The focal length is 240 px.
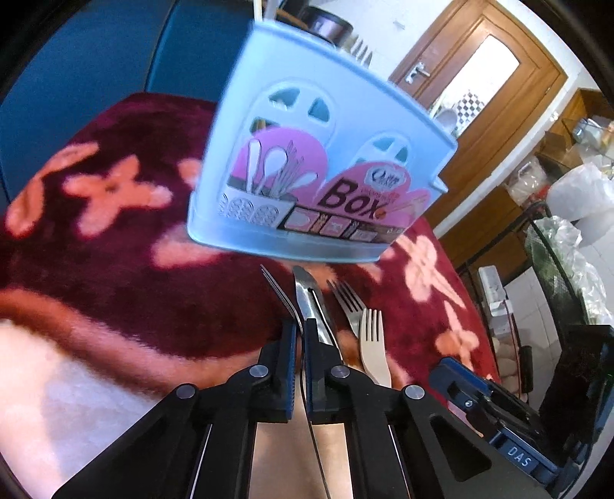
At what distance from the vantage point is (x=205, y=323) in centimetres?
11.6

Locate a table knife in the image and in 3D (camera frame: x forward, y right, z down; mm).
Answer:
(311, 303), at (156, 6, 27)

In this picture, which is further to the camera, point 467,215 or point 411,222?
point 467,215

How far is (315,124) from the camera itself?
100mm

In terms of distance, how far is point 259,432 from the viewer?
3.67 inches

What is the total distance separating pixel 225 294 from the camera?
0.439 ft

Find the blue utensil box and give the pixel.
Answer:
(307, 180)

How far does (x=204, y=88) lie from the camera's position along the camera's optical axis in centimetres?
50.7

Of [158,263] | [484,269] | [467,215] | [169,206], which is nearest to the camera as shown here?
[158,263]

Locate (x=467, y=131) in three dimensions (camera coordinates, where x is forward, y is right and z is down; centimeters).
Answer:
(101.9, 100.6, -80.6)

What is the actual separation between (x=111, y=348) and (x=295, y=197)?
0.130m

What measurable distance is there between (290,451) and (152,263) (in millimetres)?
129

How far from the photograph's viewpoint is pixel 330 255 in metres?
0.194

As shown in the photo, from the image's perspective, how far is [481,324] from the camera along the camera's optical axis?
0.902ft

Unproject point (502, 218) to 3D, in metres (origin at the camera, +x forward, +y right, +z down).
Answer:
(0.880, 1.028, -0.231)

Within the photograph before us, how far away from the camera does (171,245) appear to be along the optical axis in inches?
5.35

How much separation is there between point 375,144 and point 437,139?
46mm

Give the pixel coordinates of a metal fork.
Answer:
(283, 293)

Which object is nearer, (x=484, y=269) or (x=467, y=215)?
(x=484, y=269)

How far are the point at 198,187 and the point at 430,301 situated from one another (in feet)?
0.817
